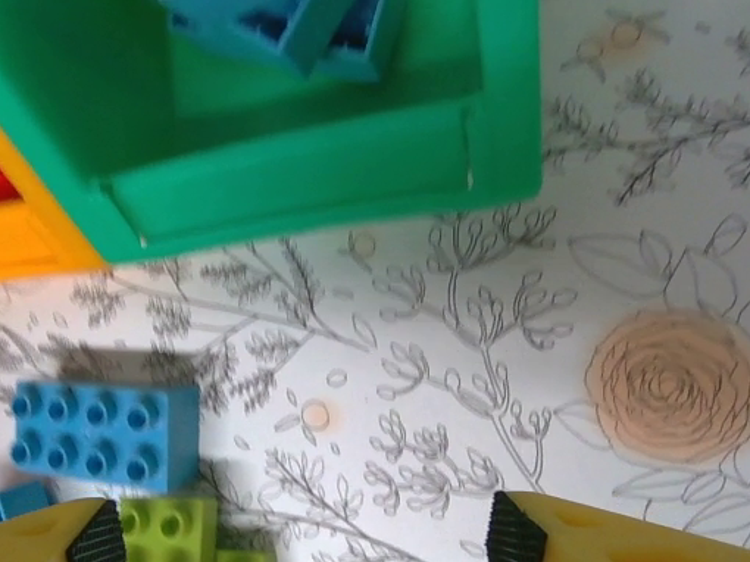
Checking the green bin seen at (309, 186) against the blue brick, the one nearer my gripper is the green bin.
